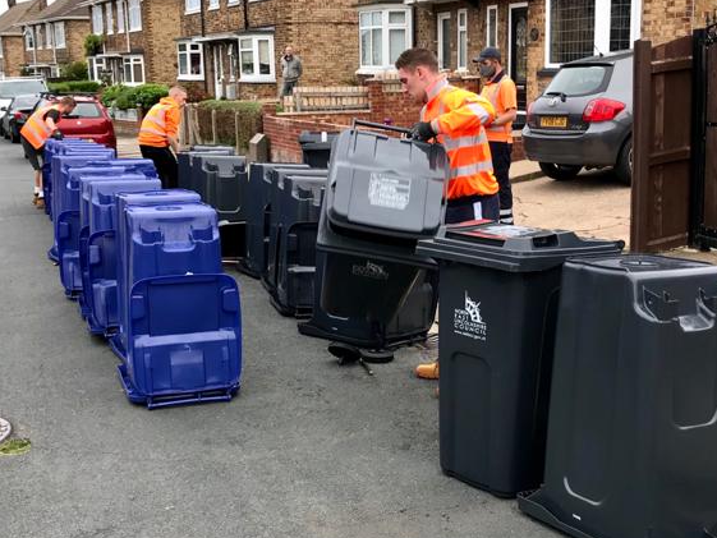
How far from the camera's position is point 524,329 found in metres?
4.75

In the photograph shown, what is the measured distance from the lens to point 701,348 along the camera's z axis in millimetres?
4132

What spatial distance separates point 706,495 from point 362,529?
1.47 meters

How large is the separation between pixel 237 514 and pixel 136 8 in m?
55.8

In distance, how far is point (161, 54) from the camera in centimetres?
5583

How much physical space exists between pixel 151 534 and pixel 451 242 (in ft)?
6.23

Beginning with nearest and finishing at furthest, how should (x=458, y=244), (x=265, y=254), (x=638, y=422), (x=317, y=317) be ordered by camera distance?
(x=638, y=422)
(x=458, y=244)
(x=317, y=317)
(x=265, y=254)

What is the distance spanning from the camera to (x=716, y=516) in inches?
170

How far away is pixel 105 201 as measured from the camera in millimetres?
7877

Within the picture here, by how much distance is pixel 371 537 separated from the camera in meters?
4.63

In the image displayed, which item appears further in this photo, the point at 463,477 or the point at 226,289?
the point at 226,289

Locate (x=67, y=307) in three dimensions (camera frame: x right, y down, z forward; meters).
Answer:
(-2.58, 0.34, 9.65)

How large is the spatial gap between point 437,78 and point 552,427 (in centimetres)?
309

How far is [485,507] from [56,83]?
55.8 meters

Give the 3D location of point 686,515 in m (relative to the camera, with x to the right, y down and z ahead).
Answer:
(1.32, 0.99, 4.24)

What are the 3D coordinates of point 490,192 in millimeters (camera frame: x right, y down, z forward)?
(872, -506, 7116)

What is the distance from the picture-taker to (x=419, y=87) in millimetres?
6934

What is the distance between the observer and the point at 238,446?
19.3 feet

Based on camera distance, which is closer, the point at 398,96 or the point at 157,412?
the point at 157,412

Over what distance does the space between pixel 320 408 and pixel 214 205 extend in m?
4.97

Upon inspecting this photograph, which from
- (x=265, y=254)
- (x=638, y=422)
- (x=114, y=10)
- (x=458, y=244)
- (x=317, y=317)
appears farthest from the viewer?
(x=114, y=10)

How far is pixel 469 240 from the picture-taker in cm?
502
